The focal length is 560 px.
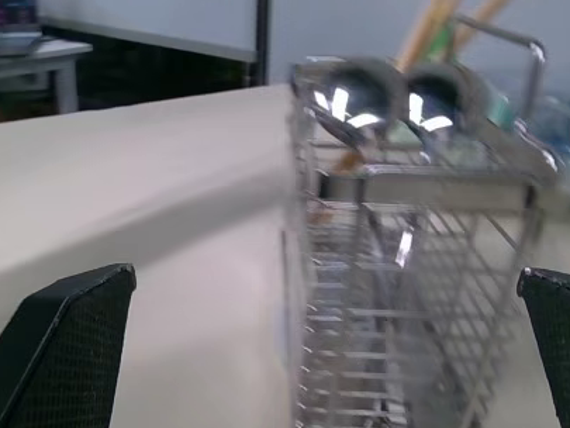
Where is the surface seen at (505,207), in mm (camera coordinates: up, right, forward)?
(2, 74, 192)

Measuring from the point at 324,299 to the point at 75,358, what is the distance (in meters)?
0.17

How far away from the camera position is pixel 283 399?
0.943 feet

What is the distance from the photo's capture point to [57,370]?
0.07m

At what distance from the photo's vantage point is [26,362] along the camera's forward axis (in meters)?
0.06

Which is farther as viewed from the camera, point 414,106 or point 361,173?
point 414,106

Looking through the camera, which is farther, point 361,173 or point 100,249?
point 100,249

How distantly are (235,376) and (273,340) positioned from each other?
41 millimetres

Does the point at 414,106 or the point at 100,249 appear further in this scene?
the point at 100,249

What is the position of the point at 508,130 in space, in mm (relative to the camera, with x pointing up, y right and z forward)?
(33, 90, 231)

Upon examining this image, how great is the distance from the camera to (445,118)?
250 mm

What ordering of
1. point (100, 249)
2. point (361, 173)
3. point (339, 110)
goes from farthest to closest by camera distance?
point (100, 249) → point (339, 110) → point (361, 173)

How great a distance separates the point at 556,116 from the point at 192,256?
33.0 cm

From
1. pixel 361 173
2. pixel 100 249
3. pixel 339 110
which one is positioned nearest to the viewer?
pixel 361 173

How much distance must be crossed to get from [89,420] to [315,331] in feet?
0.51

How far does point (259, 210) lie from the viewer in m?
0.50

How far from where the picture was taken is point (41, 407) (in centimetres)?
6.1

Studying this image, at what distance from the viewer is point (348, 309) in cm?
21.4

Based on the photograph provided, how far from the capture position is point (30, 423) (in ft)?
0.19

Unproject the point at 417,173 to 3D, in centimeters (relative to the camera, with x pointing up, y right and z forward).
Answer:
(1.3, 4.2, 18.2)

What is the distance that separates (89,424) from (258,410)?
0.706ft

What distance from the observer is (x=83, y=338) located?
7.4 cm
